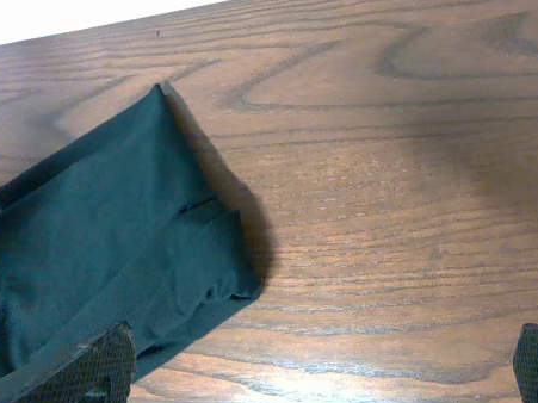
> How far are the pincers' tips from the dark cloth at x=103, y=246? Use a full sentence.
The straight-line distance between the gripper tips and the dark cloth is 12 in.
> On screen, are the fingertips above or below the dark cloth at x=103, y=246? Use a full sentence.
In the camera image, the fingertips are below the dark cloth at x=103, y=246.
